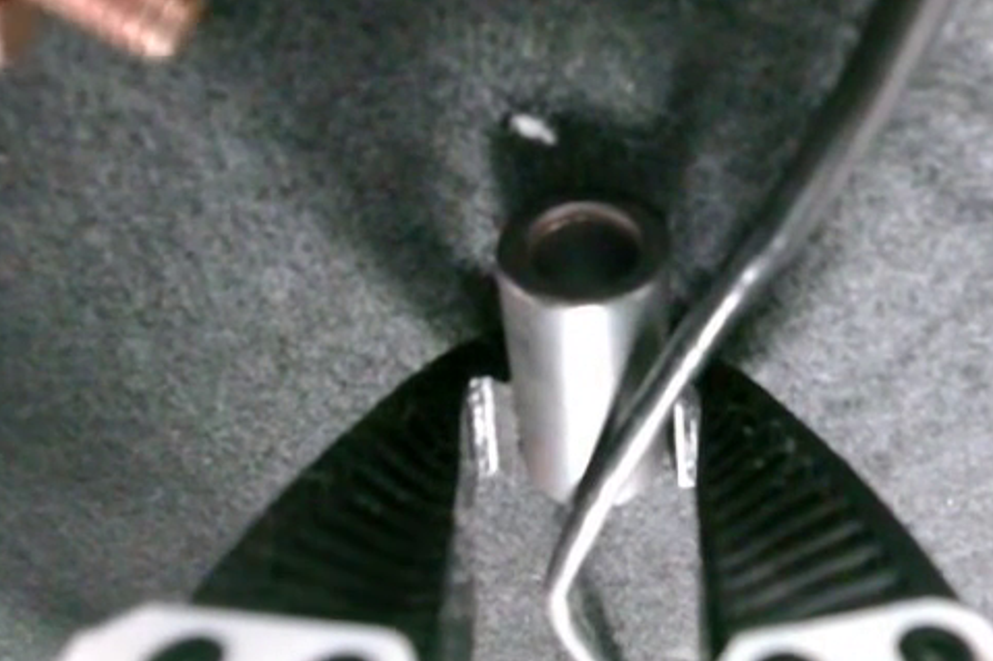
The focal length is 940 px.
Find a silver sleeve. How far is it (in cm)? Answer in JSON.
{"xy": [573, 336], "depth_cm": 10.4}
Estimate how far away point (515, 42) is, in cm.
11.4
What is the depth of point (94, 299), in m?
0.16
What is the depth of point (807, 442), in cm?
10.3
